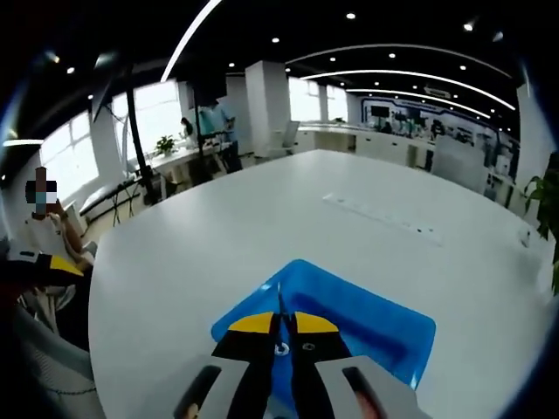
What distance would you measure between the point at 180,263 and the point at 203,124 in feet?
4.904

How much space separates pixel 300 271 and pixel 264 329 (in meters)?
0.118

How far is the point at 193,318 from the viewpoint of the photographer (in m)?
0.190

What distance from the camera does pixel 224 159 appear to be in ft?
6.460

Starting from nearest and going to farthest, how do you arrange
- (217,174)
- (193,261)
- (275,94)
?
(193,261) < (217,174) < (275,94)

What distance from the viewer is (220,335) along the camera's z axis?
13.0cm

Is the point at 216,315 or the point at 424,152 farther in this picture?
the point at 424,152

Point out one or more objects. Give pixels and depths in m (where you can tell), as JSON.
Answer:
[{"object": "tweezers", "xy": [279, 299]}, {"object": "blue container", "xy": [376, 327], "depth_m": 0.148}]

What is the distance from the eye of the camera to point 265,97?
2.722 meters

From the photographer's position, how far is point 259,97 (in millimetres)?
2773

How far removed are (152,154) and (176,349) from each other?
4126 mm

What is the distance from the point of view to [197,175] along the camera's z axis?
7.268 feet

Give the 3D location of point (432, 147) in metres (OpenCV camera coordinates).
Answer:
(1.850, -0.914, 1.568)

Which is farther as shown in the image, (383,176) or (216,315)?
(383,176)

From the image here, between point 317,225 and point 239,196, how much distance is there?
0.250 m

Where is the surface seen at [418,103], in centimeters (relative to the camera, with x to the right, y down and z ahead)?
(388.4, -338.0, 333.1)

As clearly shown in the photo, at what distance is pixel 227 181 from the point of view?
632mm

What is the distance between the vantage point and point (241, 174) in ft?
2.271
